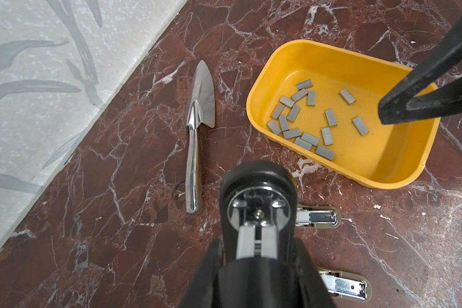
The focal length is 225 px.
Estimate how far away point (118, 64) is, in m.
0.53
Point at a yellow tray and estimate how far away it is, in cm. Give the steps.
Position in the image: (390, 149)
Endpoints: (264, 67), (431, 148)
Size in the image = sqrt((431 - 264)^2 + (148 - 67)^2) = 186 px
Actual size ≈ 24.7 cm
Distance from the camera = focal length * actual size / size in the image = 225 * 24.7 / 186 = 29.9 cm
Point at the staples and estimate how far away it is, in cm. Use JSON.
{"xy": [293, 114], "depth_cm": 38.4}
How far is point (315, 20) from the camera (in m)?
0.47
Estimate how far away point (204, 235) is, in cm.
34.8
